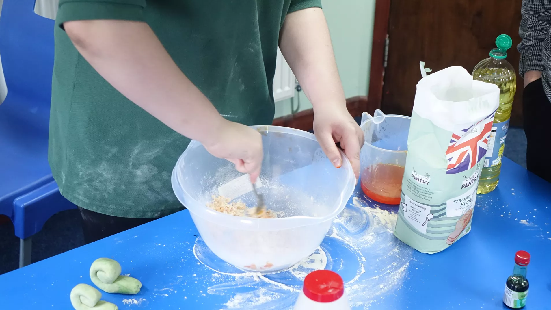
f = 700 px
Prompt: Estimate depth: the plastic bottle of vegetable oil at <502, 115>. (Unit: centimetres)
Response: 107.4

Prompt: Pick the nearer of the plastic measuring jug and the bag of flour.
Response: bag of flour

Prompt: What's the distance from my viewpoint to the bottle with red cap at <517, 282> (centimetres)?
Response: 90.0

Prompt: distance the bag of flour at <445, 157> and the bottle with red cap at <517, 282>
(Unit: centimetres)
Response: 18.4

